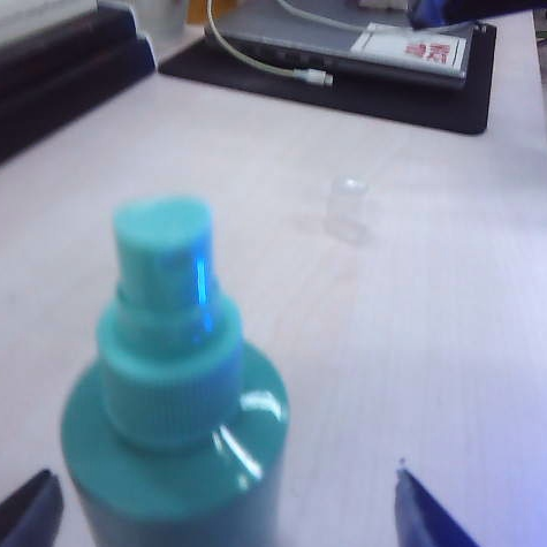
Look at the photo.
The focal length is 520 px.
Is it an upward or downward move in the gripper's image to point at the sprayer located at (173, 426)?
up
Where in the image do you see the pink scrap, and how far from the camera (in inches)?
no pink scrap visible
